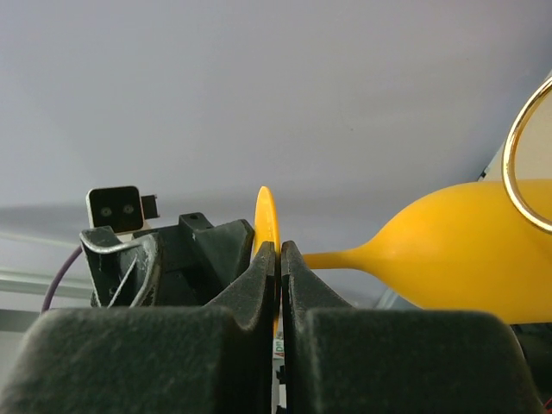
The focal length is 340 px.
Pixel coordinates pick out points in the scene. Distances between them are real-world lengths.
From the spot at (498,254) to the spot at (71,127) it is 0.587m.
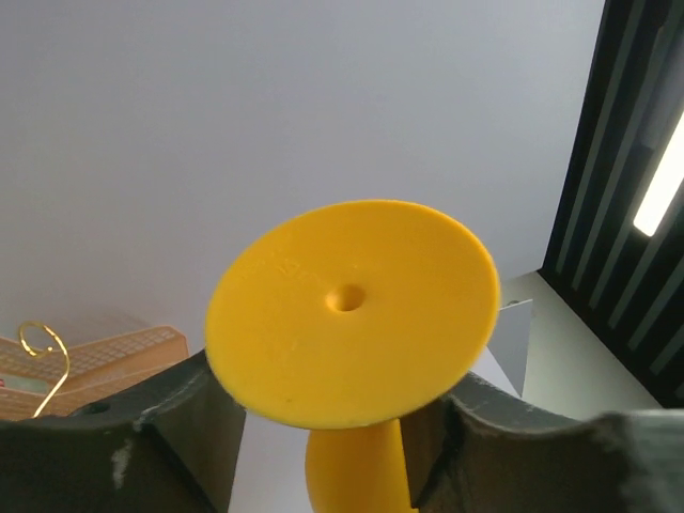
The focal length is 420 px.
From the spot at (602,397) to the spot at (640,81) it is 1.563m.
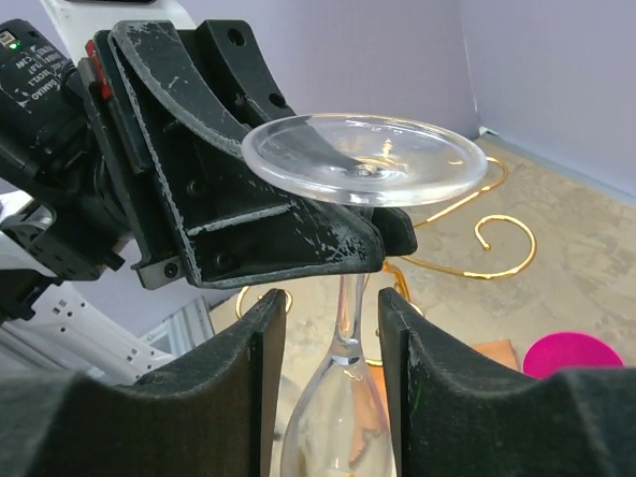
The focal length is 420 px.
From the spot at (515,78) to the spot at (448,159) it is 0.796m.
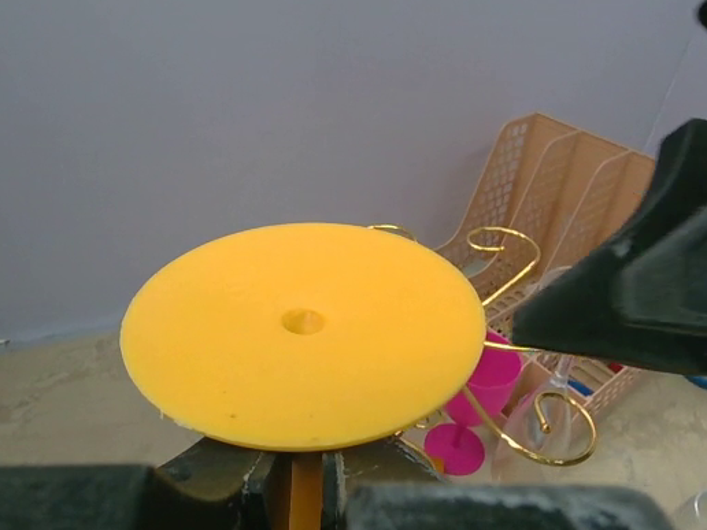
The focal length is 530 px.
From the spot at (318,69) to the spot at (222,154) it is 0.173m.
